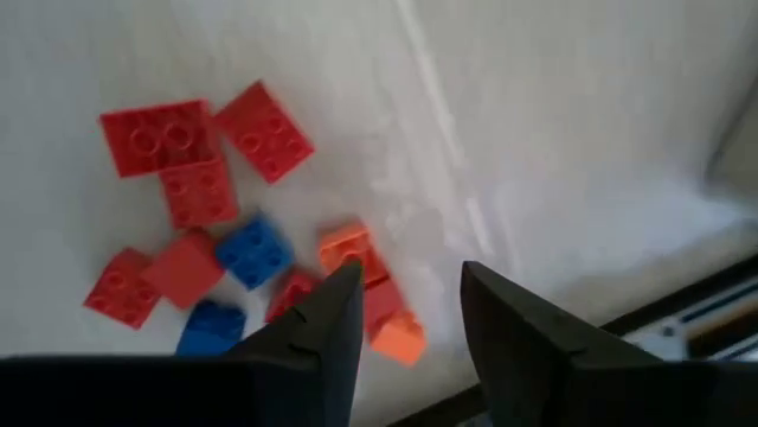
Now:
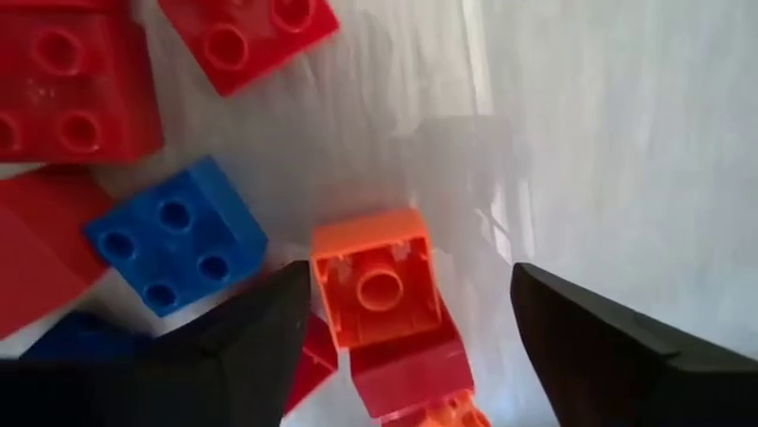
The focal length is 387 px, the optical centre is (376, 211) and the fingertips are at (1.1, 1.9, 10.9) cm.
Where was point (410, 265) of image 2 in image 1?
[363, 248]
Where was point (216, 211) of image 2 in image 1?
[272, 236]
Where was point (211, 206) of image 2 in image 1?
[270, 234]
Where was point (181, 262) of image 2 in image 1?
[259, 262]
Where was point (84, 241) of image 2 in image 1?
[215, 258]
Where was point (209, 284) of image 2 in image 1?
[272, 270]
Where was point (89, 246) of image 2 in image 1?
[218, 260]
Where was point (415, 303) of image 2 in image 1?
[369, 266]
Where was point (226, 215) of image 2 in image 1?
[276, 237]
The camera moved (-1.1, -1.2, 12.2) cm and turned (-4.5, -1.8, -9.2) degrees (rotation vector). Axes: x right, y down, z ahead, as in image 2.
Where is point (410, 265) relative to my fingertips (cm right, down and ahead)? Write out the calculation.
In image 1: (363, 248)
Lens distortion: small
With the camera's turn undone = (363, 248) rotated by (4.5, 1.8, 9.2) degrees = (372, 216)
Disparity in y = 216 − 265 = -49 px
Pixels from centre = 216 − 211 = 5 px
Depth = (focal length × move down − pixels from centre × move ahead) / disparity = (387 × (-1.2) − 5 × 12.2) / (-49) = (-464.4 − 61) / (-49) = -525.4 / (-49) = 10.7 cm
Right of the camera = (x − centre x) × depth / focal length = (410 − 376) × 10.7 / 387 = 0.9 cm
Down from the camera = (y − centre y) × depth / focal length = (265 − 211) × 10.7 / 387 = 1.5 cm
From the fingertips = (right, down, depth) − fingertips = (0.9, 1.5, 10.7) − (1.1, 1.9, 10.9) = (-0.2, -0.4, -0.2) cm
Between the fingers? yes
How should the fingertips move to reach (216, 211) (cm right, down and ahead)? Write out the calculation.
In image 1: (272, 236)
Lens distortion: small
With the camera's turn undone = (272, 236) rotated by (4.5, 1.8, 9.2) degrees = (285, 190)
Disparity in x = 285 − 216 = 69 px
Pixels from centre = 285 − 376 = -91 px
Depth = (focal length × move right − pixels from centre × move ahead) / disparity = (387 × (-1.1) − (-91) × 12.2) / 69 = (-425.7 − (-1110.2)) / 69 = 684.5 / 69 = 9.9 cm
Right of the camera = (x − centre x) × depth / focal length = (216 − 376) × 9.9 / 387 = -4.1 cm
Down from the camera = (y − centre y) × depth / focal length = (211 − 211) × 9.9 / 387 = 0.0 cm
From the fingertips = (right, down, depth) − fingertips = (-4.1, 0.0, 9.9) − (1.1, 1.9, 10.9) = (-5.2, -1.9, -1.0) cm
Between the fingers? no
